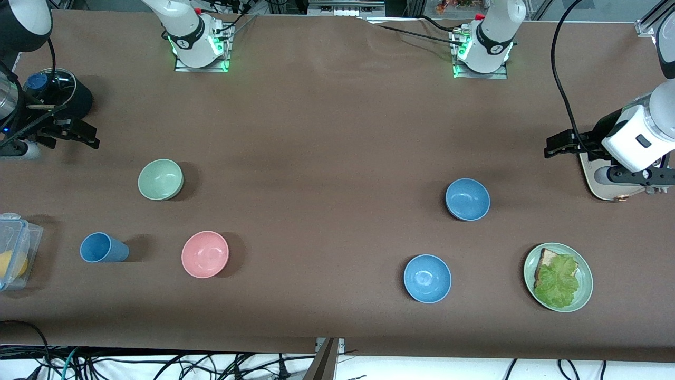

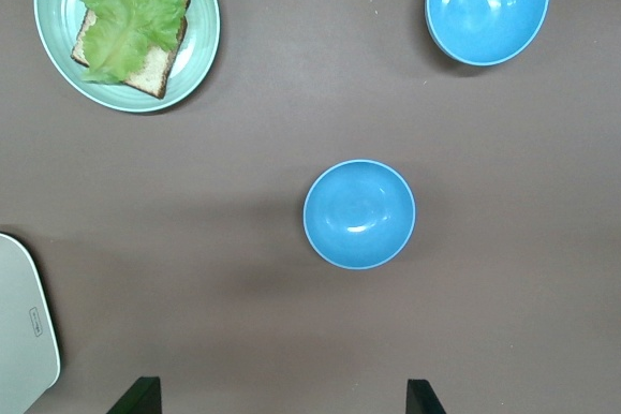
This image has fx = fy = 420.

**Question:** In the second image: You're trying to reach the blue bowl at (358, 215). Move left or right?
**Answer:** Aligning the TCP with the blue bowl at (358, 215) requires a shift to the right.

